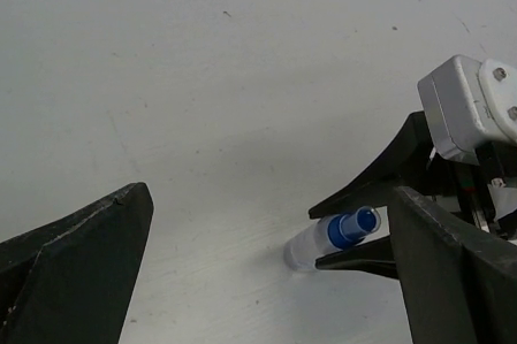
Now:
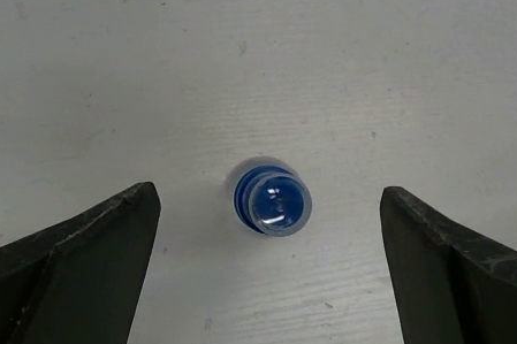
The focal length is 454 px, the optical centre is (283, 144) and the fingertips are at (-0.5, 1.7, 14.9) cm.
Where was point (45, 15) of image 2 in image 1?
[152, 168]
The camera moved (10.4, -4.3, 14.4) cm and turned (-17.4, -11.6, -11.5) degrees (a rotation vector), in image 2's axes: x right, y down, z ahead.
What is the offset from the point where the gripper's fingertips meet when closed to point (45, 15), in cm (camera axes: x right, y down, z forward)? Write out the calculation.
In image 1: (152, 168)
Lens distortion: small
With the camera's turn undone = (152, 168) rotated by (17.4, 11.6, 11.5) degrees = (256, 12)
Shift in x = 256 - 45 = 211 px
Pixels from centre = 256 - 283 = -27 px
Depth = (focal length × move right - pixels from centre × move ahead) / shift = (454 × 10.4 - (-27) × 14.4) / 211 = (4721.6 - (-388.8)) / 211 = 5110.4 / 211 = 24.2 cm
Right of the camera ≈ -12.9 cm
Down from the camera ≈ -7.0 cm
From the fingertips = (right, down, depth) - fingertips = (-12.9, -7.0, 24.2) - (-0.5, 1.7, 14.9) = (-12.4, -8.7, 9.3) cm
Is that point where the fingertips would close? no
